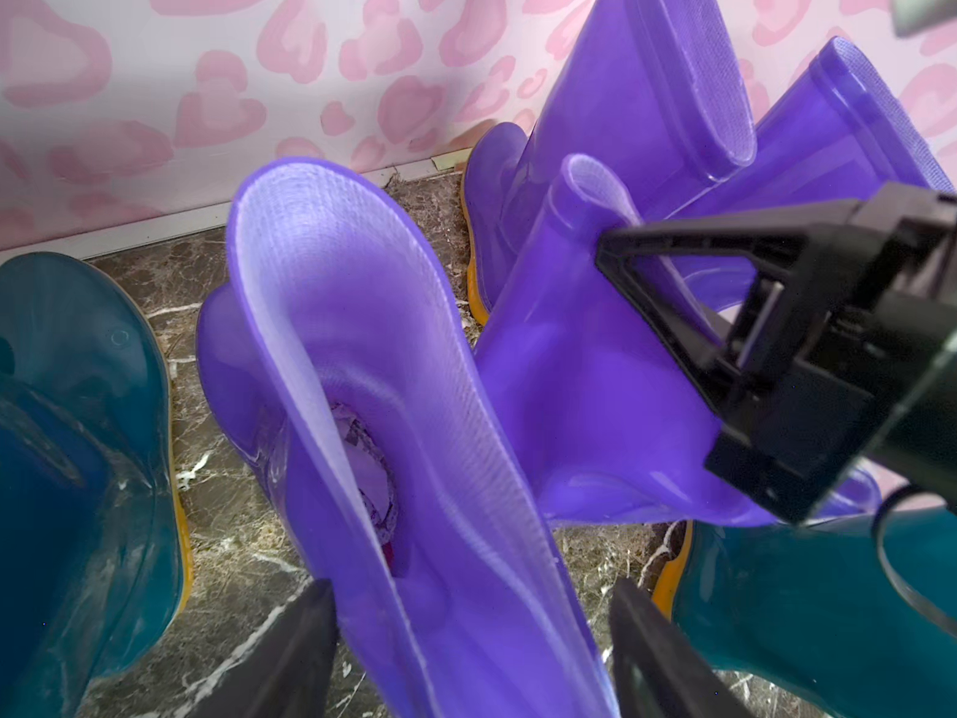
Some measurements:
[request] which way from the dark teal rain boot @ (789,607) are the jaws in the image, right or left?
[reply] left
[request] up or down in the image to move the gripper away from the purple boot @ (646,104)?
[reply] down
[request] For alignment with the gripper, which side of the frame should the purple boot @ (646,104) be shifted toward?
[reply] left
